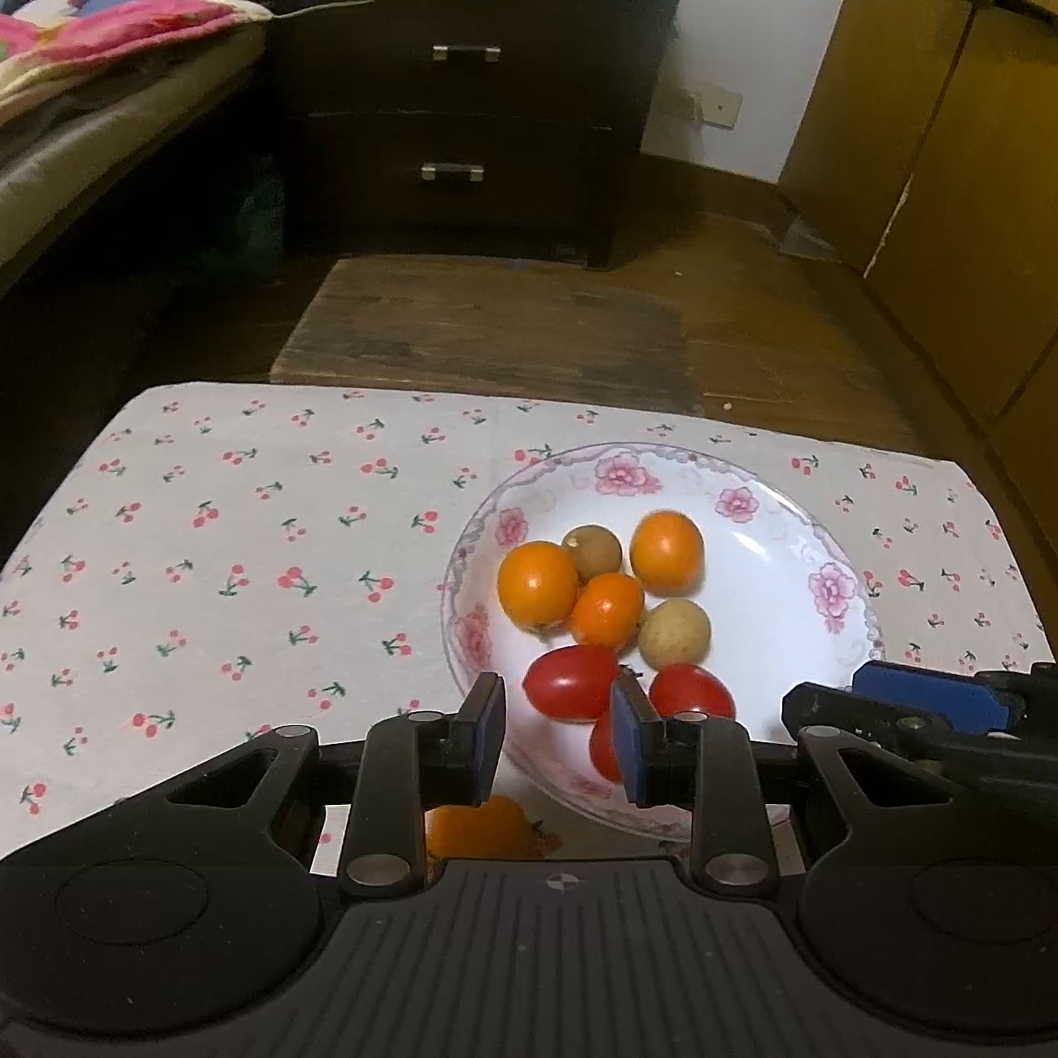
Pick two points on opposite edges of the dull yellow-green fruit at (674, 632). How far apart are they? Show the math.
Real span ≈ 2.9 cm
Edges: (638, 638), (710, 627)
Span in the image = √((710 - 638)² + (638 - 627)²) = 73 px
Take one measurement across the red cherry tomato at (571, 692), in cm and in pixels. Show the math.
Real span ≈ 2.7 cm
Edges: (571, 645), (571, 720)
Span in the image = 720 - 645 = 75 px
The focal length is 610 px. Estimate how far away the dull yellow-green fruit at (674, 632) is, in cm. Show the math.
Depth = focal length × real span / span in the image = 610 × 2.9 / 73 = 24.2 cm
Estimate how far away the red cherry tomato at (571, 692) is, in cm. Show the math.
Depth = focal length × real span / span in the image = 610 × 2.7 / 75 = 22.0 cm
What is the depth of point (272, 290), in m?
0.762
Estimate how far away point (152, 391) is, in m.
0.316
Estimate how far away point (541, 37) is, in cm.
61.4
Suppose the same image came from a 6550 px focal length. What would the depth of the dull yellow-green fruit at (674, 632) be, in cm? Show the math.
Depth = focal length × real span / span in the image = 6550 × 2.9 / 73 = 260.2 cm
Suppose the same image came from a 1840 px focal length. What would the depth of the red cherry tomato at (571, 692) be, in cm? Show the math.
Depth = focal length × real span / span in the image = 1840 × 2.7 / 75 = 66.2 cm
